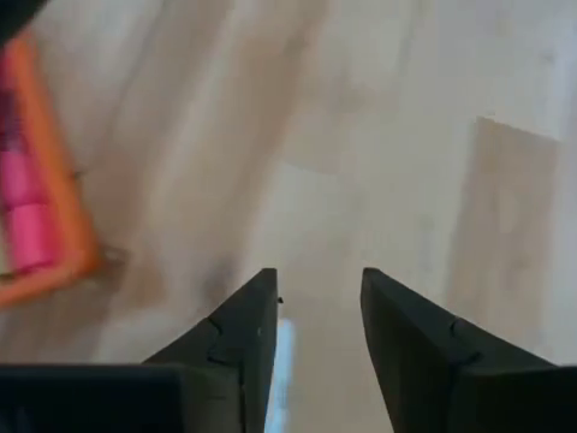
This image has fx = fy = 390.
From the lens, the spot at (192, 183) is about 0.17 meters away.
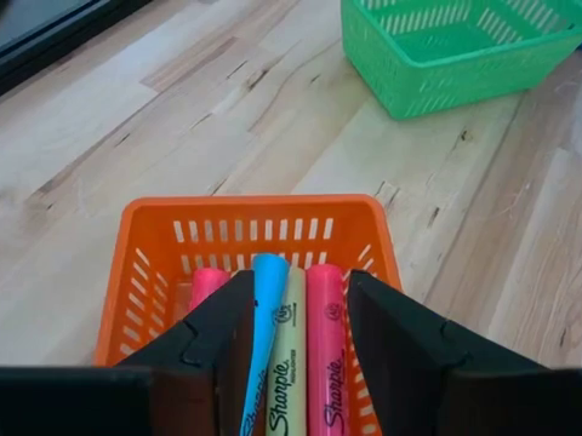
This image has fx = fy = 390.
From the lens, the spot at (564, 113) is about 0.30 meters away.
